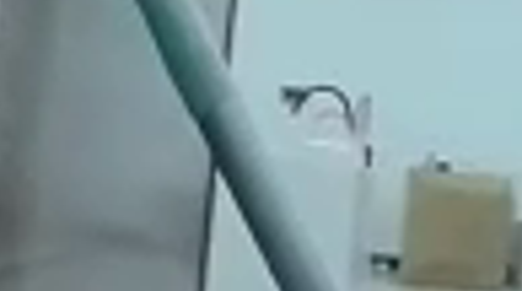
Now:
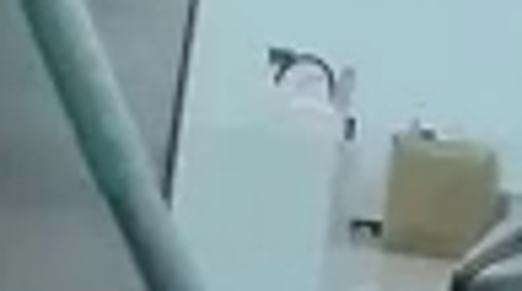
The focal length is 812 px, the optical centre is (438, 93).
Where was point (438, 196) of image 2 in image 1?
[456, 229]
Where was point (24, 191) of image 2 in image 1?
[96, 136]
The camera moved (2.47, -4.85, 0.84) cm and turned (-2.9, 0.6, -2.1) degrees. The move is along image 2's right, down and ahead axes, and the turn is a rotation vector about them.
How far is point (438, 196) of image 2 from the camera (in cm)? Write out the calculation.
Same point in image 1: (456, 229)
Lens distortion: small
Without the rotation = (456, 229) rotated by (2.9, -0.6, 2.1) degrees = (443, 187)
Parallax in y = 187 - 196 = -9 px, too small to triangulate
Estimated depth ≈ 451.4 cm
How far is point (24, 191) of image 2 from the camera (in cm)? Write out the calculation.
Same point in image 1: (96, 136)
Lens distortion: too large to triangulate
Estimated depth ≈ 33.7 cm
